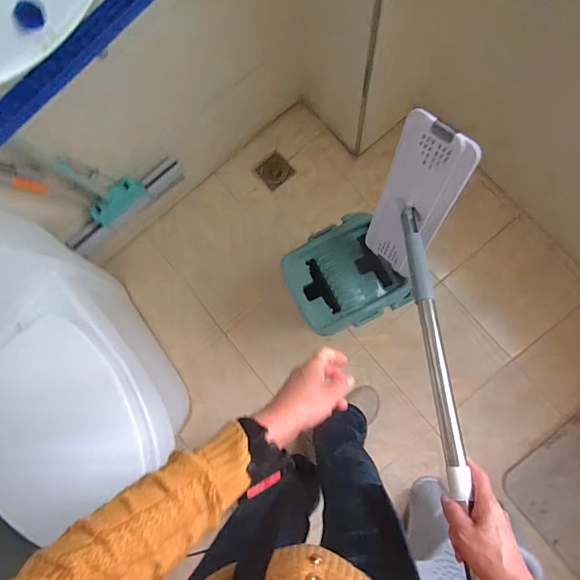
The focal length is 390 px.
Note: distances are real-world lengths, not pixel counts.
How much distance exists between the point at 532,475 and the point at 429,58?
1151mm

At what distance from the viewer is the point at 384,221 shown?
726mm

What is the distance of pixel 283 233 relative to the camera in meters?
1.18

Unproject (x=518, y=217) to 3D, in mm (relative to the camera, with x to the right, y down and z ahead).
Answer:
(640, -204, 1105)

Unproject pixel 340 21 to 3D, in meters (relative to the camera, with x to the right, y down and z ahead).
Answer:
(0.137, -0.725, 1.064)

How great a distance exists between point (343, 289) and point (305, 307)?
0.09 meters

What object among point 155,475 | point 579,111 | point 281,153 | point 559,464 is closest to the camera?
point 155,475

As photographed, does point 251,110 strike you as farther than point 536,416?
Yes

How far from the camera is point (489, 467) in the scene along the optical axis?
101.7 cm

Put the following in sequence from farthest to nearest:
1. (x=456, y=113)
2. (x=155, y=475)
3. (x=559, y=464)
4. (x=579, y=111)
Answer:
(x=456, y=113), (x=559, y=464), (x=579, y=111), (x=155, y=475)

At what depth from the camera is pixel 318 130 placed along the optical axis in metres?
1.26

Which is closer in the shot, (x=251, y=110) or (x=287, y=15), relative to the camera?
(x=287, y=15)

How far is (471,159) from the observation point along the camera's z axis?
1.719 ft

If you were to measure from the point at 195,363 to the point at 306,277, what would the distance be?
536 mm

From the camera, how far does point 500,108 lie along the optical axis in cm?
104.2

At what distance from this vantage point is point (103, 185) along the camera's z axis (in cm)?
90.9

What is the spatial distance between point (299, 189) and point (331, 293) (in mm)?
498

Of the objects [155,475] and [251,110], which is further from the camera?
[251,110]

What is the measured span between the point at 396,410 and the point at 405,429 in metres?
0.06

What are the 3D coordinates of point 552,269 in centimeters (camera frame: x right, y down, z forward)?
(73.1, -5.8, 109.7)

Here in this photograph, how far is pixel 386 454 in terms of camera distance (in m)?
1.09

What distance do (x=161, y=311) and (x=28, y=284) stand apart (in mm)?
420

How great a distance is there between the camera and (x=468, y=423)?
41.34 inches
